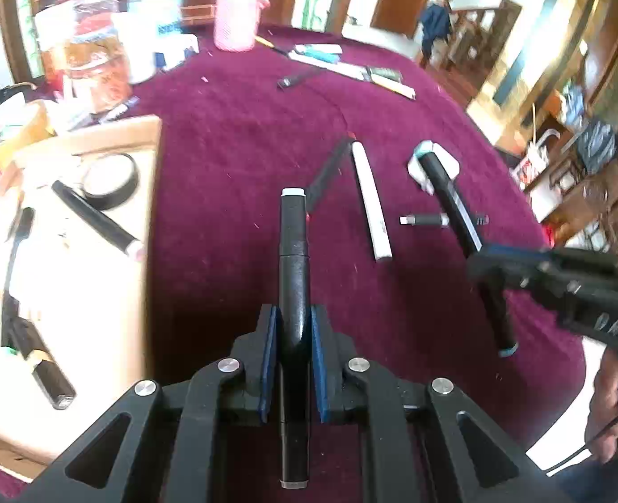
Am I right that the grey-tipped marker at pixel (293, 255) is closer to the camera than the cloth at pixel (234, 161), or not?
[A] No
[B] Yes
B
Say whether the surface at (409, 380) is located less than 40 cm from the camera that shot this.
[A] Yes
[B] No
A
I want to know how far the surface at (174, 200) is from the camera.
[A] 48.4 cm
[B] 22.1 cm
B
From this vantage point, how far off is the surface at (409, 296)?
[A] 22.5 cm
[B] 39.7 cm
A
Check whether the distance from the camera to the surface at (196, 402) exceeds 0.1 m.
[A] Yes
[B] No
B
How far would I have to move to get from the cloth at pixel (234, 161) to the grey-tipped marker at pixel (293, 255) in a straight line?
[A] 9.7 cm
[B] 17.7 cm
B
